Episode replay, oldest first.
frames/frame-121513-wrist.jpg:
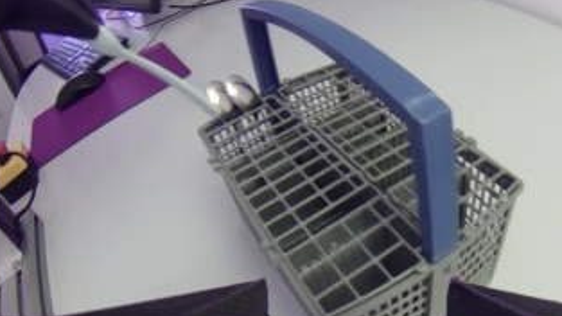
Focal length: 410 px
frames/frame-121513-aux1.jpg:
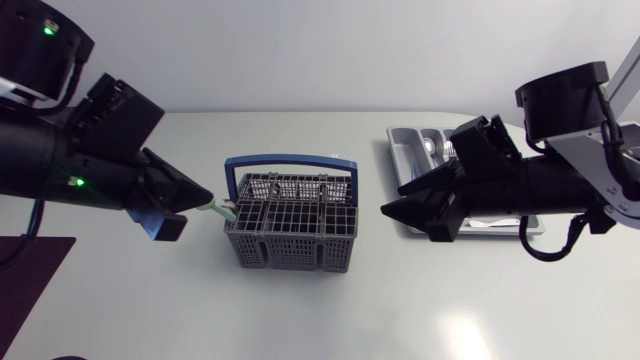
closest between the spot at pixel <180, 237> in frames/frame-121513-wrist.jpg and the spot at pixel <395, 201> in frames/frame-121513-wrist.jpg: the spot at pixel <395, 201> in frames/frame-121513-wrist.jpg
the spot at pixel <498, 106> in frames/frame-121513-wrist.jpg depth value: 45.2 cm
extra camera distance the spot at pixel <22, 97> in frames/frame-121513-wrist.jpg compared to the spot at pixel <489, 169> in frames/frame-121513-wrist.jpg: 74.1 cm
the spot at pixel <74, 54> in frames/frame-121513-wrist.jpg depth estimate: 102.4 cm
